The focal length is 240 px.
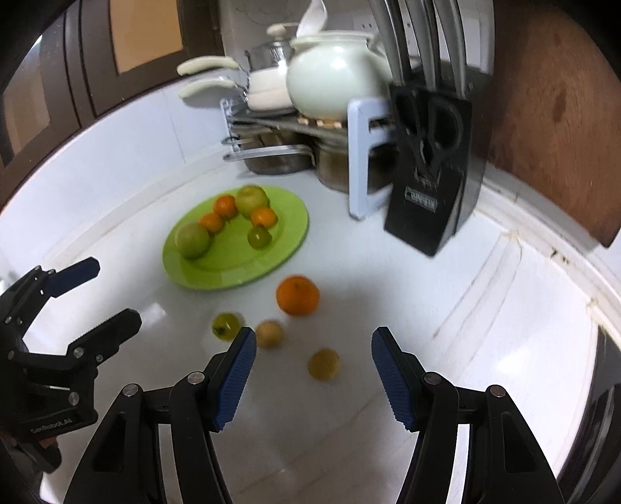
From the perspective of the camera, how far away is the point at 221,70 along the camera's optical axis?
388mm

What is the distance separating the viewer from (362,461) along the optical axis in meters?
0.14

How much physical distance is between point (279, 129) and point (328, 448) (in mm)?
453

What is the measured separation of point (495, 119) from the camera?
0.711 ft

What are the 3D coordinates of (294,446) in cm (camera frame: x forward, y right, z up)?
(15.5, -1.6, -14.8)

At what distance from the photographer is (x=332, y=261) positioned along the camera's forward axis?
28.8cm

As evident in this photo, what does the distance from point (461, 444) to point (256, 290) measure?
26.6 cm

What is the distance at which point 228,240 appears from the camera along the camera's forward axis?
32.4 centimetres

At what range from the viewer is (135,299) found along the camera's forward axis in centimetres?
27.1

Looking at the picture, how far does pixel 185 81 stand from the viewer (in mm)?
354

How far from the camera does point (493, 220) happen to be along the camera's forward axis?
0.32 metres

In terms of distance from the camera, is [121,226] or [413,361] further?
[121,226]

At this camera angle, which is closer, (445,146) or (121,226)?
(445,146)

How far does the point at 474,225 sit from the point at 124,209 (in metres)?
0.71

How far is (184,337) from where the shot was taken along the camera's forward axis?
9.07 inches

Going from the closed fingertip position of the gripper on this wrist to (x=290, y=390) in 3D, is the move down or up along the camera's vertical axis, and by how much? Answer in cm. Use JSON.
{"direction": "down", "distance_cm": 7.3}

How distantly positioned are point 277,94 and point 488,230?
0.42 meters

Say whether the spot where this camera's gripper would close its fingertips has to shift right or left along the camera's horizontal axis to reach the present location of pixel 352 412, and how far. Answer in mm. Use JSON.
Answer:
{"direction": "right", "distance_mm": 31}

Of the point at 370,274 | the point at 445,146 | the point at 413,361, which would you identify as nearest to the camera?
the point at 413,361

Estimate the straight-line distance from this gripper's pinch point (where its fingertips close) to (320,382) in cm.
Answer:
9.2

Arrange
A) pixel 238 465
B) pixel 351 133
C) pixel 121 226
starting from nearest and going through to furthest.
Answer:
pixel 238 465 < pixel 351 133 < pixel 121 226

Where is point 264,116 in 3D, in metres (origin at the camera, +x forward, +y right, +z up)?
(0.353, -0.086, 0.260)

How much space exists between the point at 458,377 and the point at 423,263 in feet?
0.47

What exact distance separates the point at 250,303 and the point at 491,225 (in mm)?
384

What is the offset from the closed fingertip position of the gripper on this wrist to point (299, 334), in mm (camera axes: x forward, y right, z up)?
(98, -15, -31)

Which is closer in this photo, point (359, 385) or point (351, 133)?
point (359, 385)

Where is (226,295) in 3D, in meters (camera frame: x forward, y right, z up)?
(0.266, -0.102, -0.034)
